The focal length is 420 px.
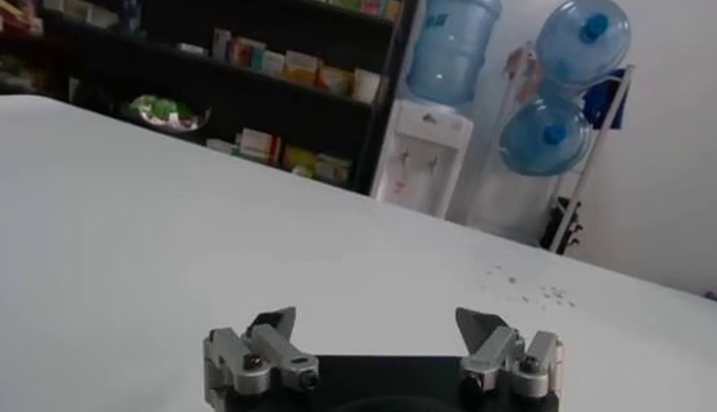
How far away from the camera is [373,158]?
191.2 centimetres

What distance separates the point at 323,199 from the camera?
0.613 metres

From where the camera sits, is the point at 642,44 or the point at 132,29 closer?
the point at 642,44

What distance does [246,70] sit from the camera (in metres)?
1.758

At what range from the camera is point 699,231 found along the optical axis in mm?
1790

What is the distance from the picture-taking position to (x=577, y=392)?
0.334 metres

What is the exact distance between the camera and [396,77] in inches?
68.98

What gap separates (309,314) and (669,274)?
2.114 m

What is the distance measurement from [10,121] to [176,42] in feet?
5.274

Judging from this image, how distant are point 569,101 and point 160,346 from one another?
160.6 cm

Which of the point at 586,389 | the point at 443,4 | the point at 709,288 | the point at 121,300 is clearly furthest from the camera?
the point at 709,288

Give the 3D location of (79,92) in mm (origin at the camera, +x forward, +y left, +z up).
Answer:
(2026, 1357, 552)

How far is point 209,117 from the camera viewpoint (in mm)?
2078

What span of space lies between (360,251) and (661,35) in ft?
5.812

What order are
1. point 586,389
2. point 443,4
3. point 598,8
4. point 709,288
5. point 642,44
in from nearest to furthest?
point 586,389 → point 598,8 → point 443,4 → point 642,44 → point 709,288

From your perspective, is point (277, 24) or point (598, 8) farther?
point (277, 24)

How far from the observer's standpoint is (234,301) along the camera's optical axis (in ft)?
1.109

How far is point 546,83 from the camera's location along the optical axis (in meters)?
1.501

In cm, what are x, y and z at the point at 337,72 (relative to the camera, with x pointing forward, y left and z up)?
(182.0, 9.2, 57.8)

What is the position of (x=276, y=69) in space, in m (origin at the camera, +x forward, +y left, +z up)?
(1.859, 0.365, 0.602)

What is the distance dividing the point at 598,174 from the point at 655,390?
1676 mm

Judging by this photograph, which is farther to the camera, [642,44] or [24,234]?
[642,44]

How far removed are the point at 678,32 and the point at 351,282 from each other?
73.19 inches
